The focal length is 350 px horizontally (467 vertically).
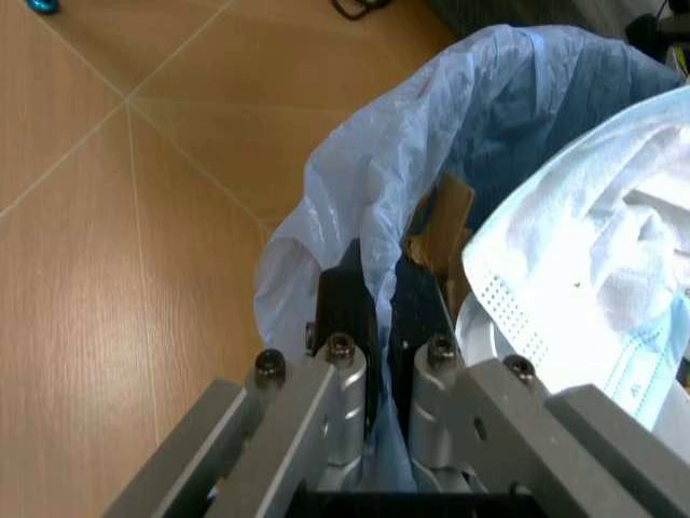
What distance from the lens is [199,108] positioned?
457mm

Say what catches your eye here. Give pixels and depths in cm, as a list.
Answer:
- white face mask [583,292]: 11.9 cm
- blue bag [388,183]: 11.9 cm

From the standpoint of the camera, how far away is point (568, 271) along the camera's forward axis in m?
0.12

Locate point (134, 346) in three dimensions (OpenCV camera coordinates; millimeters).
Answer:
(-210, 64, 351)

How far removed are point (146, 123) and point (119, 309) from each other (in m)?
0.17

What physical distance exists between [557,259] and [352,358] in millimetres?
77

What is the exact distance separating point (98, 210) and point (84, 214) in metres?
0.01

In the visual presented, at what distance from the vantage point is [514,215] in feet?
0.38

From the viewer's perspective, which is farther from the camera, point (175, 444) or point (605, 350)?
point (605, 350)

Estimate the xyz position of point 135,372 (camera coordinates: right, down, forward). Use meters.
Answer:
(-0.206, 0.083, 0.345)

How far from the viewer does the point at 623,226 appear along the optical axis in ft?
0.39

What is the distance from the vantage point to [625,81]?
0.14 metres

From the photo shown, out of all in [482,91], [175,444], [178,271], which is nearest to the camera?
[175,444]

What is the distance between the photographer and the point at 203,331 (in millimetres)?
383

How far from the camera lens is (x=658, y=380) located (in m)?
0.12

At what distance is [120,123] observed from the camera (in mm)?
407

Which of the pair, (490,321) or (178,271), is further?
(178,271)

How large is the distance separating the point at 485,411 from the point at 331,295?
0.05 m
